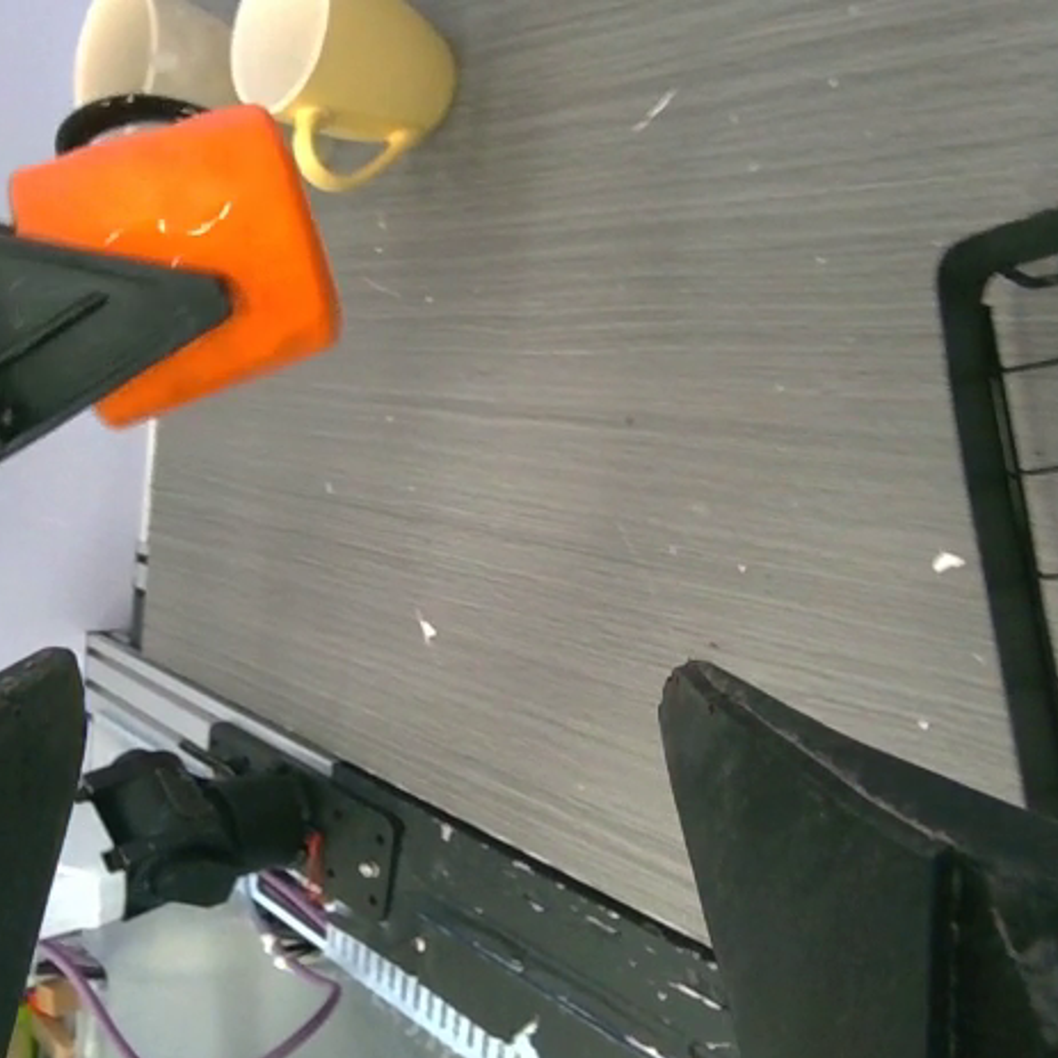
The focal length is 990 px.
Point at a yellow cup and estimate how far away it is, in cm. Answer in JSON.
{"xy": [343, 62], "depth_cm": 48.1}
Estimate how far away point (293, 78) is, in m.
0.492
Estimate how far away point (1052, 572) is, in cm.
34.5
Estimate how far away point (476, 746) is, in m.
0.549
